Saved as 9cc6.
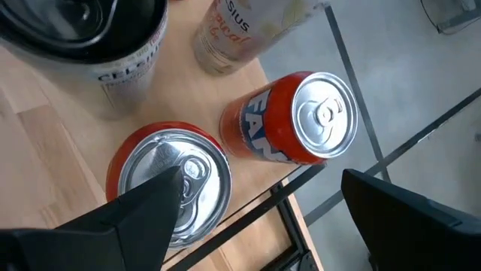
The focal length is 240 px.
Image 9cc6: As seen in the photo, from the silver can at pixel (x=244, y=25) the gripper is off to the right.
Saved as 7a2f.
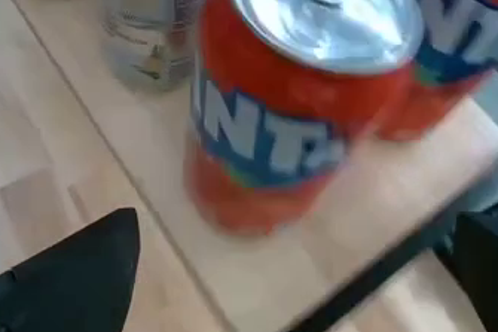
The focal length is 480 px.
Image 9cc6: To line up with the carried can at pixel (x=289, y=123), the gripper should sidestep right.
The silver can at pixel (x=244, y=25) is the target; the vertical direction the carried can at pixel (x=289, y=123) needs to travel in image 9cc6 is up.
